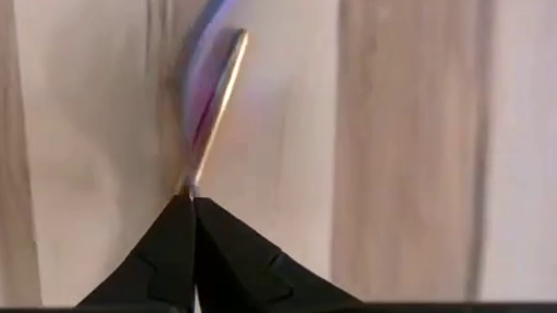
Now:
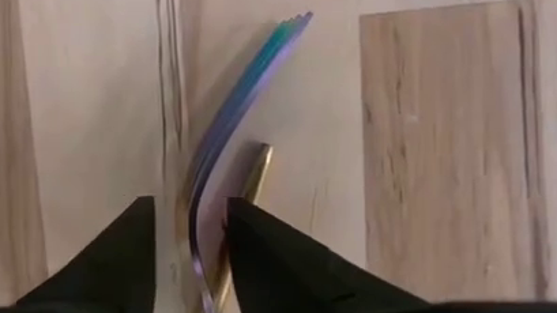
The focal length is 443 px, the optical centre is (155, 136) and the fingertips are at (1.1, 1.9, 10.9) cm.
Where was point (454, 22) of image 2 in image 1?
out of view
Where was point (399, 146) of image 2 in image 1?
[370, 39]
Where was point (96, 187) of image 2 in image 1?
[78, 80]
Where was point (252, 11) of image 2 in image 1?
out of view
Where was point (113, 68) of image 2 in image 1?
out of view
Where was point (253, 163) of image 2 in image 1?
[232, 47]
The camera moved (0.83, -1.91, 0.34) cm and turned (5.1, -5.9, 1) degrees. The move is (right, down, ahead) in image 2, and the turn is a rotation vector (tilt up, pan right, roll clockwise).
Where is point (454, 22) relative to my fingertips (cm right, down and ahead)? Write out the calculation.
In image 1: out of view, so can't triangulate
Depth by eye ≈ 10.3 cm
Right of the camera = (x - centre x) · depth / focal length = (454 - 155) · 10.3 / 443 = 7.0 cm
Down from the camera = (y - centre y) · depth / focal length = (22 - 136) · 10.3 / 443 = -2.7 cm
From the fingertips = (right, down, depth) - fingertips = (7.0, -2.7, 10.3) - (1.1, 1.9, 10.9) = (5.9, -4.6, -0.6) cm
Between the fingers? no
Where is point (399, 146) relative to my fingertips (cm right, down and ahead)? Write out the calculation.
In image 1: (370, 39)
Lens distortion: small
Without the rotation = (370, 39) rotated by (-5.1, 5.9, -1) degrees = (424, 71)
Parallax in y = 71 - 146 = -75 px
Pixels from centre = 71 - 136 = -65 px
Depth = (focal length · move down - pixels from centre · move ahead) / parallax = (443 · (-1.91) - (-65) · 0.34) / (-75) = (-846.13 - (-22.1)) / (-75) = -824.03 / (-75) = 11.0 cm
Right of the camera = (x - centre x) · depth / focal length = (399 - 155) · 11.0 / 443 = 6.1 cm
Down from the camera = (y - centre y) · depth / focal length = (146 - 136) · 11.0 / 443 = 0.2 cm
From the fingertips = (right, down, depth) - fingertips = (6.1, 0.2, 11.0) - (1.1, 1.9, 10.9) = (5.0, -1.7, 0.1) cm
Between the fingers? no
